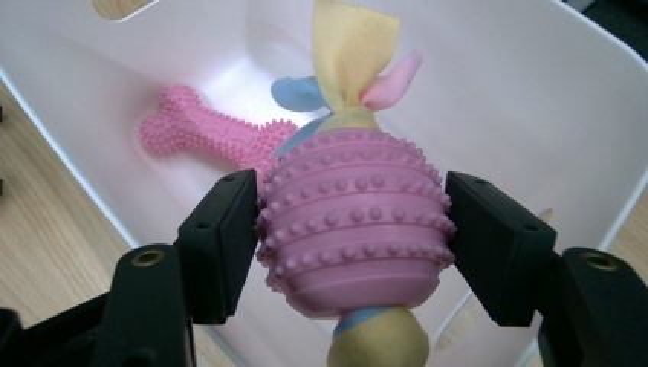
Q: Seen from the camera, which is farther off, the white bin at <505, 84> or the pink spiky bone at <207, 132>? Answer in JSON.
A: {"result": "pink spiky bone"}
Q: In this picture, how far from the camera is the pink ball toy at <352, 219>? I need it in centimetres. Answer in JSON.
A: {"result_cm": 7.5}
